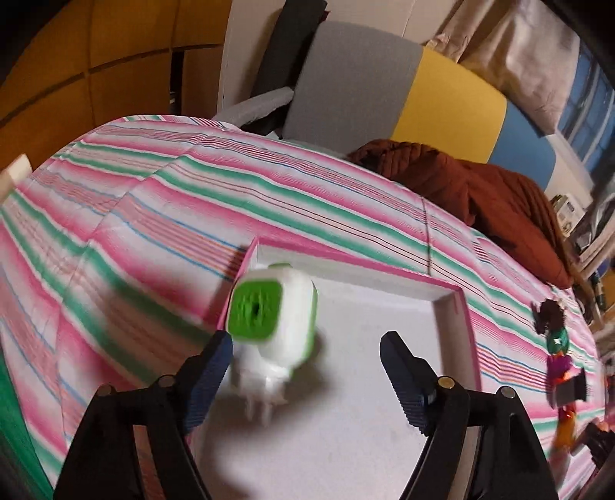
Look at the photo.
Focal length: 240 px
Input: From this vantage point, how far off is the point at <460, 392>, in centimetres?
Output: approximately 6.1 centimetres
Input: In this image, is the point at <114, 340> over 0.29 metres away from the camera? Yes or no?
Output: no
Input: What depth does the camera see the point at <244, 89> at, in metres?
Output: approximately 0.922 metres
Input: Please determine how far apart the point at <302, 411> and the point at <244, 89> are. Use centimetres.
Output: approximately 132.1 centimetres
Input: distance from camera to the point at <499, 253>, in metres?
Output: approximately 0.304 metres
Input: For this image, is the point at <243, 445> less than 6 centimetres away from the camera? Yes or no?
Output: no
